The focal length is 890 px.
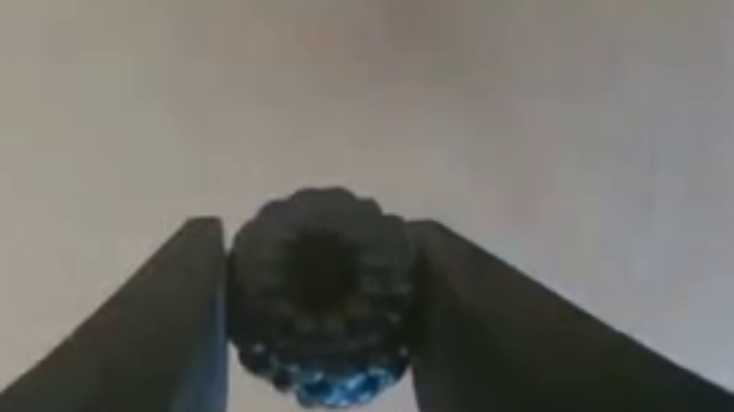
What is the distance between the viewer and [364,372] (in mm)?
99

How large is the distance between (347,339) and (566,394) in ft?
0.113

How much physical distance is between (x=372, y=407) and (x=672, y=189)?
2.46 inches

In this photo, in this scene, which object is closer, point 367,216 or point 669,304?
point 367,216

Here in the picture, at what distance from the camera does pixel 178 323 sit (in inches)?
2.90

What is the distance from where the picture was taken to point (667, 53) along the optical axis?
13.4 centimetres

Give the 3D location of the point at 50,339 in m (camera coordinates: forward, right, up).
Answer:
(0.152, -0.055, -0.023)

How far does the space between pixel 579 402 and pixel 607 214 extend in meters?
0.085

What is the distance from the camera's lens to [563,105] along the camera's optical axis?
0.137 meters

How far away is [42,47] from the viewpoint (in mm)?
127

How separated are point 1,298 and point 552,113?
9.5cm

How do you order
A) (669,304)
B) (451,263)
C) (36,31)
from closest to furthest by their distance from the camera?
1. (451,263)
2. (36,31)
3. (669,304)

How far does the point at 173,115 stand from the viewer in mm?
133

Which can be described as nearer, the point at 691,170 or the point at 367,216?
the point at 367,216

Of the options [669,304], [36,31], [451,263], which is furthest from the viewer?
[669,304]

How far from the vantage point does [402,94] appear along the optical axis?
0.441ft

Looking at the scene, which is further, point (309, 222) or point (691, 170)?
point (691, 170)

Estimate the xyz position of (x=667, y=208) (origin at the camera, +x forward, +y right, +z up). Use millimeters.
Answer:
(147, 46, 0)

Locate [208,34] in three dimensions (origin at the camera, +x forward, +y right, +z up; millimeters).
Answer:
(128, -23, 25)

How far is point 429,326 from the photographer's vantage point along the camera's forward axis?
0.096 meters

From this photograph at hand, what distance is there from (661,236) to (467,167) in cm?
3.3

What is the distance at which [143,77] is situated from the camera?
13.0cm
